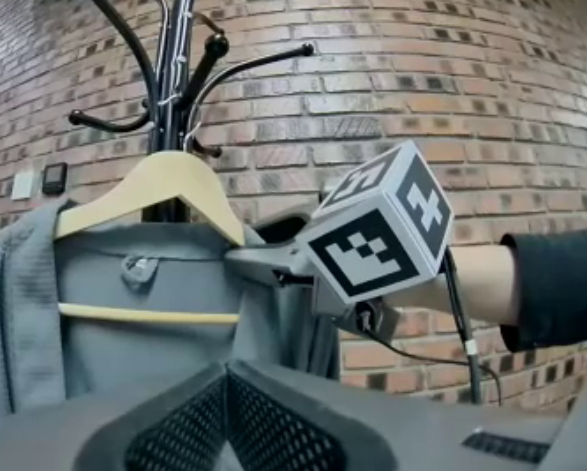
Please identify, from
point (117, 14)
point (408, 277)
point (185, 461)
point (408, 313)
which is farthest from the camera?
point (408, 313)

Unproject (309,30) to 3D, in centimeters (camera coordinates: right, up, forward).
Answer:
(7.1, 58.6, 66.1)

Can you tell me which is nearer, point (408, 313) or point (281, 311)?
point (281, 311)

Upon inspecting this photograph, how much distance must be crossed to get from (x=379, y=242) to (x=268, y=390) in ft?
0.355

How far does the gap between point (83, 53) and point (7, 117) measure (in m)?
0.446

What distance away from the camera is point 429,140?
619mm

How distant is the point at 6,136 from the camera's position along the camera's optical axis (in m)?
0.624

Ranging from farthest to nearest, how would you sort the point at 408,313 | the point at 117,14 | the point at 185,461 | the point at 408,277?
the point at 408,313 → the point at 117,14 → the point at 408,277 → the point at 185,461

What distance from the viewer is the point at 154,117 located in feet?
0.900

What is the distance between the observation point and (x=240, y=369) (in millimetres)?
96

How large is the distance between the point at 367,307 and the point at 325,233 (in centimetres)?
10.7

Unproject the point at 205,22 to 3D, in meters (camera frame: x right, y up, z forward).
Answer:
(-0.163, 0.450, 0.439)

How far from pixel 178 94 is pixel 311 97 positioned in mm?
426

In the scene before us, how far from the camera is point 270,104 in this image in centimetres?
62.1

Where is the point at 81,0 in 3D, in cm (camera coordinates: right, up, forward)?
(-92.0, 112.2, 72.0)

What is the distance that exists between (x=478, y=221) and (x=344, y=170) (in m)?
0.344

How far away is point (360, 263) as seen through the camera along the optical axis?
17.3cm

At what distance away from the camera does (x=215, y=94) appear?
62.4 centimetres

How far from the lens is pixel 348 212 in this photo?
0.514ft

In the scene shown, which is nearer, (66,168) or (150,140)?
(150,140)

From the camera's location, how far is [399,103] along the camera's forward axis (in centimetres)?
63.0

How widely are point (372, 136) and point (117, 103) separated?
728mm

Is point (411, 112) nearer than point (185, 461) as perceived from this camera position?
No
